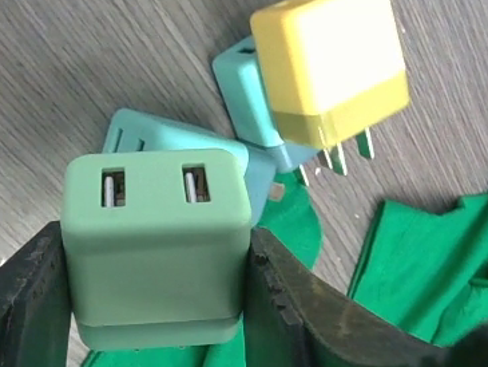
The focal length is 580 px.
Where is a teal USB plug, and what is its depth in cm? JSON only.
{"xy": [157, 204], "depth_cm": 12.0}
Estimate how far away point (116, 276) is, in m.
0.124
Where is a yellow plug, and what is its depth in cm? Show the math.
Position in the image: (326, 36)
Opposite edges: (264, 85), (402, 51)
Apparent size = √((402 - 264)² + (85 - 51)²) = 142 px
Actual size ≈ 4.4 cm
Distance = focal length · actual size / apparent size = 580 · 4.4 / 142 = 18.0 cm
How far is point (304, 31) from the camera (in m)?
0.165
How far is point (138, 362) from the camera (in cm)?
22.5
